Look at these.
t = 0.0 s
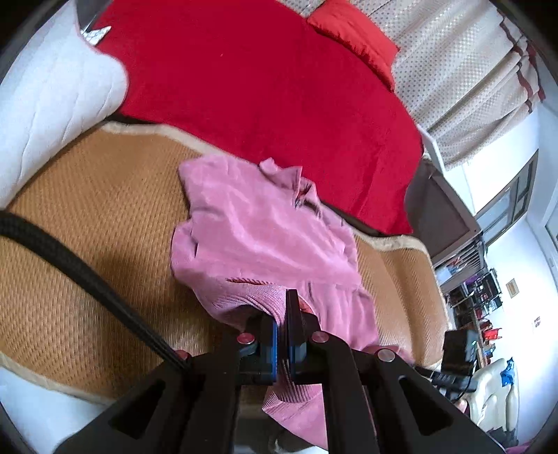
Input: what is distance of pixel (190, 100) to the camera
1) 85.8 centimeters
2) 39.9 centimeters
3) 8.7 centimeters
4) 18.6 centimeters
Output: 2
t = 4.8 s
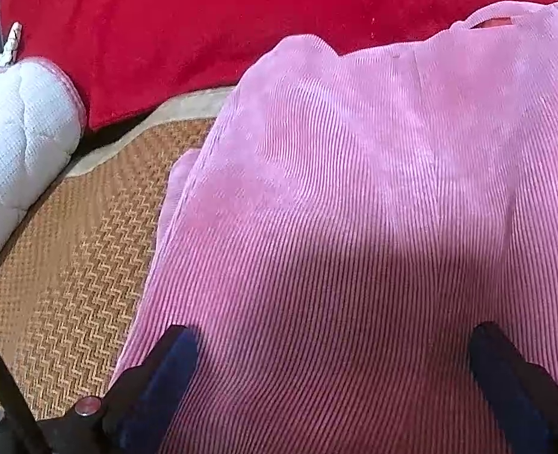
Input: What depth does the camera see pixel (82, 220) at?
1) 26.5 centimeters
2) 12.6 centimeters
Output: 1
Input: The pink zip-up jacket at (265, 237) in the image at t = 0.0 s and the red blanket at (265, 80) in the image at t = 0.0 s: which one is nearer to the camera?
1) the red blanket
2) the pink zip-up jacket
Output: 2
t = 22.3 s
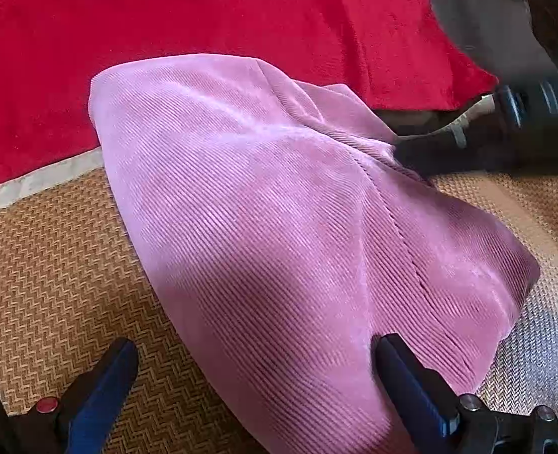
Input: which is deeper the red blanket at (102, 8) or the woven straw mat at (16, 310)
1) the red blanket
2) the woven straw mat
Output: 1
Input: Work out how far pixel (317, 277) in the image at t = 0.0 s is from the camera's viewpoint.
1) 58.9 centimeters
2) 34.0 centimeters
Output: 2
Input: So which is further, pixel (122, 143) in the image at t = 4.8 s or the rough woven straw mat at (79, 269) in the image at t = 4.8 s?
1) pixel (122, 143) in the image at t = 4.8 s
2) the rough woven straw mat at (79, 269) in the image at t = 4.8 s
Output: 1
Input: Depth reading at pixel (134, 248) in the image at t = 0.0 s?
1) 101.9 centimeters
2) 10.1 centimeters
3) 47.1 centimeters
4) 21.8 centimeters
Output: 4
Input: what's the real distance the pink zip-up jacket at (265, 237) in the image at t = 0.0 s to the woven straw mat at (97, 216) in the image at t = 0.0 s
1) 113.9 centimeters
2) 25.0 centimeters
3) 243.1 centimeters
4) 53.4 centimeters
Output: 2
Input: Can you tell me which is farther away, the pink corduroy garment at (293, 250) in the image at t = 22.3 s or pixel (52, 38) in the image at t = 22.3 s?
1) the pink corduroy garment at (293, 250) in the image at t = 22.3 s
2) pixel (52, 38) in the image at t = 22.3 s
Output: 2
